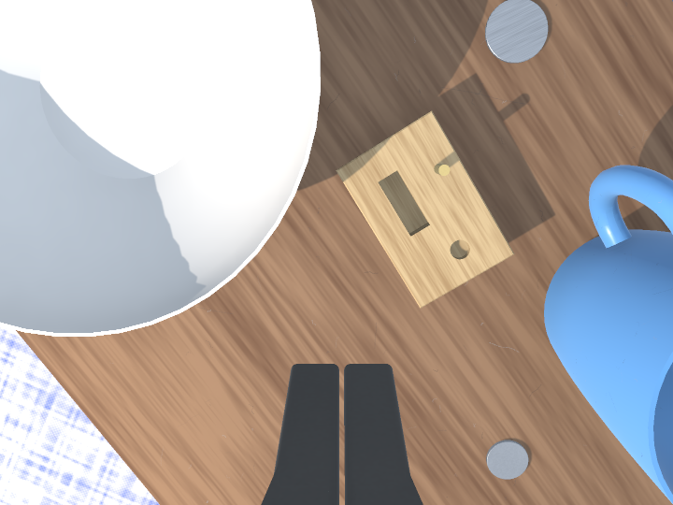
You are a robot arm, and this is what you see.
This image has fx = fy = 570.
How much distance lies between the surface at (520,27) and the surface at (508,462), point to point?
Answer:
approximately 8 in
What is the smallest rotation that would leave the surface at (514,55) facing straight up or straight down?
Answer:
approximately 0°
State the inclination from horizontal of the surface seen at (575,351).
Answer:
approximately 88°
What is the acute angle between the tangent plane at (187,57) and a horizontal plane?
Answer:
approximately 0°
